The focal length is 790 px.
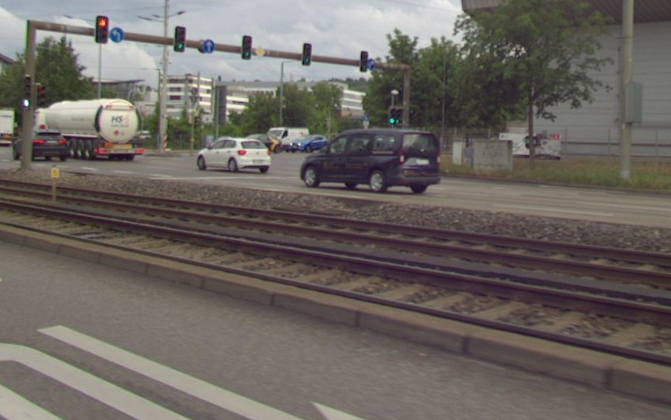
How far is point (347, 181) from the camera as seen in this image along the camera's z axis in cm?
2294

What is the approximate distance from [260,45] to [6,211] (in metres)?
19.6

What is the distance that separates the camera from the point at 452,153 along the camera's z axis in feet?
71.3

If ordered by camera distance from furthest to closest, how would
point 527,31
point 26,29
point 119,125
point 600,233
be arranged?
point 119,125, point 527,31, point 26,29, point 600,233

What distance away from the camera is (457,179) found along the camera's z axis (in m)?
21.8

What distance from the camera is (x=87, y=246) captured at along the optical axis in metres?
11.2

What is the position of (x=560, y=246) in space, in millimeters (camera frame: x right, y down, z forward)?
(3149, 491, 10950)

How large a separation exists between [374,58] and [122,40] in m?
13.2

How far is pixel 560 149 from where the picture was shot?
4019 centimetres

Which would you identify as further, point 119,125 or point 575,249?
point 119,125

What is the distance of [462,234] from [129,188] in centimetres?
1296

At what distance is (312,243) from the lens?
11668 millimetres

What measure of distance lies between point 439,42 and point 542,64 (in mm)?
30859

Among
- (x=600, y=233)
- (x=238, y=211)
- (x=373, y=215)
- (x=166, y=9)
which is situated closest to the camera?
(x=600, y=233)

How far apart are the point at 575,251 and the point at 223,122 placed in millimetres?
65066

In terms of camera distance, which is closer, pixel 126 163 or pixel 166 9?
pixel 126 163

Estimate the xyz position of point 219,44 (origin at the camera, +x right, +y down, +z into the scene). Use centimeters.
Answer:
(-490, -684, 3383)

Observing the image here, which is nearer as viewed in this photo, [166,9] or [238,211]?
[238,211]

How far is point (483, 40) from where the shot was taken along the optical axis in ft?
108

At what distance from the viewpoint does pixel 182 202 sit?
19.8 meters

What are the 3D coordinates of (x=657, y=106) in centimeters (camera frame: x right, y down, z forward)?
(1922, -589, 4558)

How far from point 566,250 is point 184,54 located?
81.6 ft

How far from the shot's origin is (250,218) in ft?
53.9
